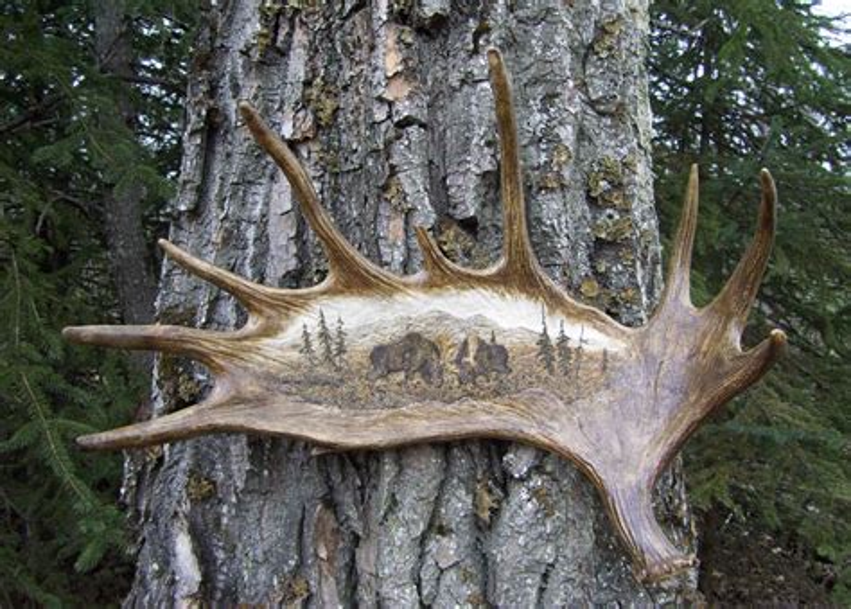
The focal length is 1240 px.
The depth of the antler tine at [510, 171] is 1.4 meters.
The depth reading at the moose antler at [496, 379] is 1.5 meters.
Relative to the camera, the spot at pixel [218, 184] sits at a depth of 1.7 meters.
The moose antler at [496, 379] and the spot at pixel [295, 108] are 0.5 meters apart.
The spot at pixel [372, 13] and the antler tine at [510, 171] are 0.3 meters apart.
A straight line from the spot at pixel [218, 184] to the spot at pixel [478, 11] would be 0.4 meters long.
